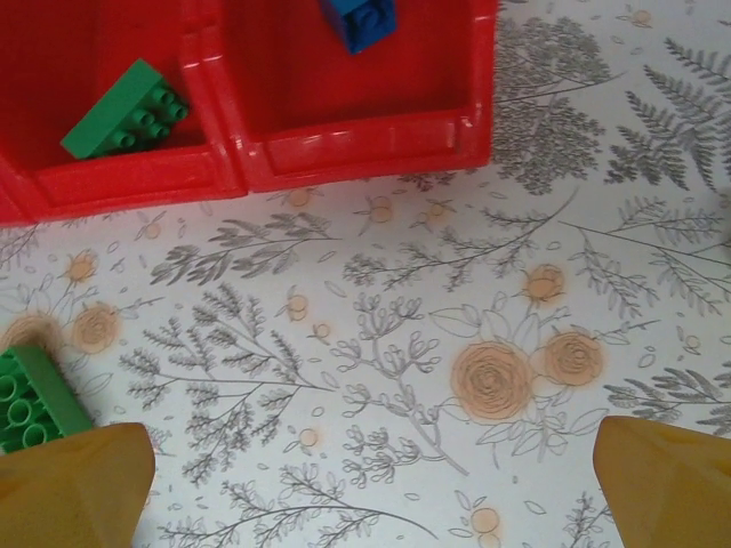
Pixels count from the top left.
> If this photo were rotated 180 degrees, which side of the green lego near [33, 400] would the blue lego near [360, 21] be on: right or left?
left
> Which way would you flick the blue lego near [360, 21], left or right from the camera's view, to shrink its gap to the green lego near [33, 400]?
left
